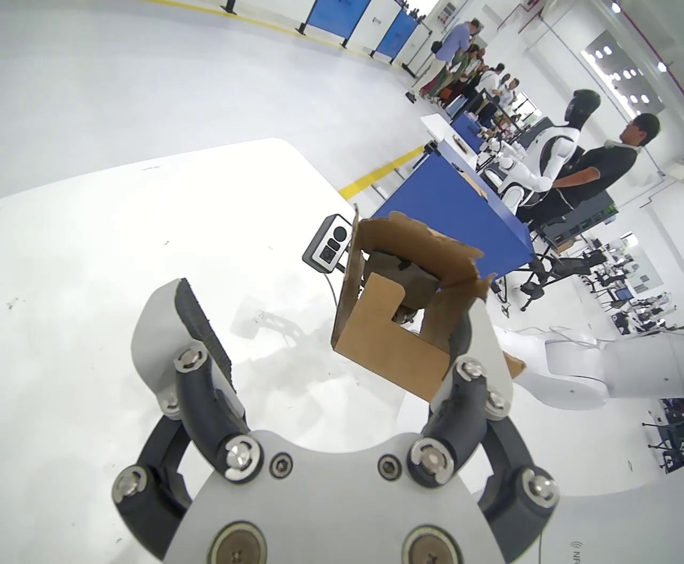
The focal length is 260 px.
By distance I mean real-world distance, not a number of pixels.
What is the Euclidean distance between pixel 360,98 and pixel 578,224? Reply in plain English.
It's about 4.11 m.
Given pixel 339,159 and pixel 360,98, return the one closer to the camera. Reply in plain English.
It's pixel 339,159.
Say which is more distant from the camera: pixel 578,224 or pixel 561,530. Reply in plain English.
Pixel 578,224 is the farther one.
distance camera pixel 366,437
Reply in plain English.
About 0.38 m from the camera.
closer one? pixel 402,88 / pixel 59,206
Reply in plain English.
Pixel 59,206 is in front.
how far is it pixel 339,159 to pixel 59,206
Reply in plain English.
Around 2.24 m.
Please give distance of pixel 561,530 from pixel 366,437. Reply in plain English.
I get 0.25 m.
